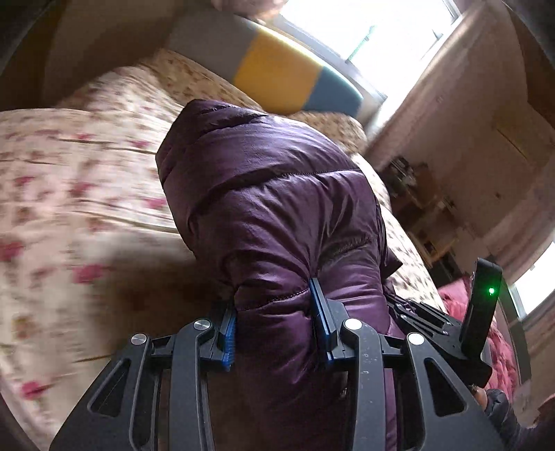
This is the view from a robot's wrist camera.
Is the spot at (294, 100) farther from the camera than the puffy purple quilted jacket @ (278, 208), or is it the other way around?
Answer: spot at (294, 100)
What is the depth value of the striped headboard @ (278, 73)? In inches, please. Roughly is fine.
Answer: 31
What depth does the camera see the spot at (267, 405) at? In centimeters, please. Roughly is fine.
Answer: 8
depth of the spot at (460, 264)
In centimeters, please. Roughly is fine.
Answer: 183
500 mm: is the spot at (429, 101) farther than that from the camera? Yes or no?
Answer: Yes
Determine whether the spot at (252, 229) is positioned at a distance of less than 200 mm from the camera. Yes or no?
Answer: Yes
